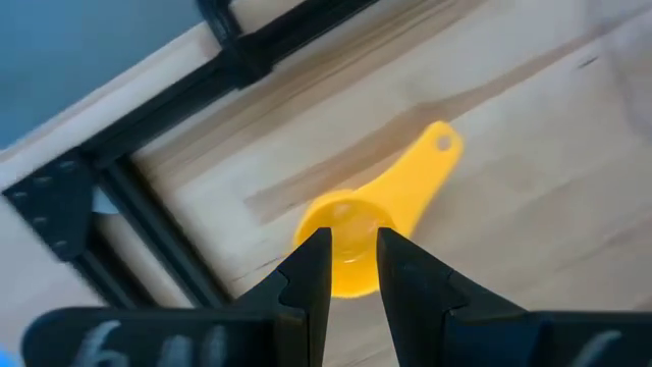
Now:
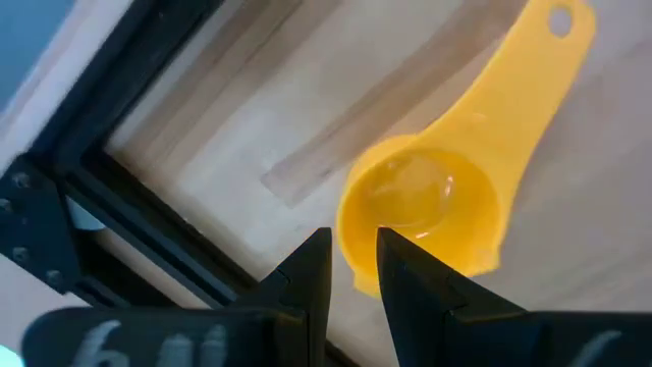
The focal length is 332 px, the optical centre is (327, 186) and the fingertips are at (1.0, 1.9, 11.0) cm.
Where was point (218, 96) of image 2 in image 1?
[226, 139]
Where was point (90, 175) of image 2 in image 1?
[119, 173]
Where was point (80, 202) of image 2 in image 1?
[106, 191]
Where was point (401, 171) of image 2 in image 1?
[341, 213]
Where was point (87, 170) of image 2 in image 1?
[118, 169]
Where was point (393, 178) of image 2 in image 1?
[335, 216]
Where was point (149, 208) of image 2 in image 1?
[153, 206]
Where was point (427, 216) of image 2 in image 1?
[354, 249]
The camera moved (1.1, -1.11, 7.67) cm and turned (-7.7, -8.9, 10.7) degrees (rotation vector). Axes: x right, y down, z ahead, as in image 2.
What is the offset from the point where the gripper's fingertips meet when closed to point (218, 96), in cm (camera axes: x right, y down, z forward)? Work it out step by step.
In image 1: (226, 139)
Lens distortion: small
With the camera's turn undone = (226, 139) rotated by (7.7, 8.9, -10.7) degrees = (267, 110)
Parallax in x = 267 - 218 = 49 px
Pixels from centre = 267 - 327 = -60 px
Depth = (focal length · move right - pixels from centre · move ahead) / parallax = (332 · 1.1 - (-60) · 7.67) / 49 = (365.2 - (-460.2)) / 49 = 825.4 / 49 = 16.8 cm
Right of the camera = (x - centre x) · depth / focal length = (218 - 327) · 16.8 / 332 = -5.5 cm
Down from the camera = (y - centre y) · depth / focal length = (96 - 186) · 16.8 / 332 = -4.6 cm
From the fingertips = (right, down, depth) - fingertips = (-5.5, -4.6, 16.8) - (1.0, 1.9, 11.0) = (-6.5, -6.5, 5.8) cm
Between the fingers? no
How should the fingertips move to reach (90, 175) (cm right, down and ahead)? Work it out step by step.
In image 1: (119, 173)
Lens distortion: small
With the camera's turn undone = (119, 173) rotated by (7.7, 8.9, -10.7) degrees = (181, 163)
Parallax in x = 181 - 90 = 91 px
Pixels from centre = 181 - 327 = -146 px
Depth = (focal length · move right - pixels from centre · move ahead) / parallax = (332 · 1.1 - (-146) · 7.67) / 91 = (365.2 - (-1119.82)) / 91 = 1485.02 / 91 = 16.3 cm
Right of the camera ≈ -11.8 cm
Down from the camera ≈ -0.5 cm
From the fingertips = (right, down, depth) - fingertips = (-11.8, -0.5, 16.3) - (1.0, 1.9, 11.0) = (-12.8, -2.4, 5.3) cm
Between the fingers? no
